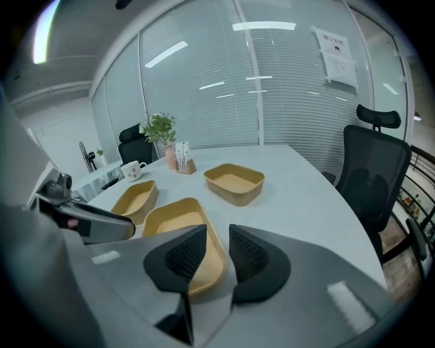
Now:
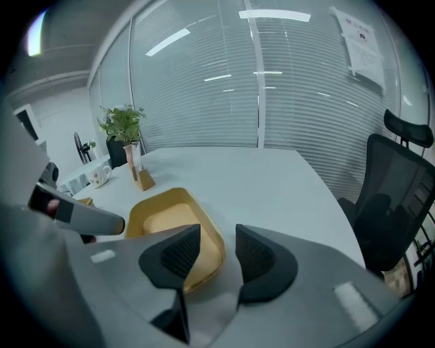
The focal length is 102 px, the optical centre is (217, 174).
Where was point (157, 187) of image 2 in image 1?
[199, 171]
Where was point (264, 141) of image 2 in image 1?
[263, 139]
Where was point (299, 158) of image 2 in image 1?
[290, 149]
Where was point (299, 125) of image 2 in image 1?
[288, 126]
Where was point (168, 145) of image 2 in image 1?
hidden
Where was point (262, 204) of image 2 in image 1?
[270, 170]
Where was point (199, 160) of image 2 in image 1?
[219, 155]
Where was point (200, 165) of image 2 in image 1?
[222, 158]
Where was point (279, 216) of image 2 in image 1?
[280, 173]
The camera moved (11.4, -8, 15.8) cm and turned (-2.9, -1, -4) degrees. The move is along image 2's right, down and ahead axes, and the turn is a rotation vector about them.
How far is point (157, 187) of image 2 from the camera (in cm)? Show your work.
In image 1: (199, 171)
Lens distortion: too large to triangulate
Estimated depth ≈ 28.1 cm
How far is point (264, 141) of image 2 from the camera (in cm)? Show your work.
In image 1: (263, 139)
Lens distortion: too large to triangulate
Estimated depth ≈ 52.8 cm
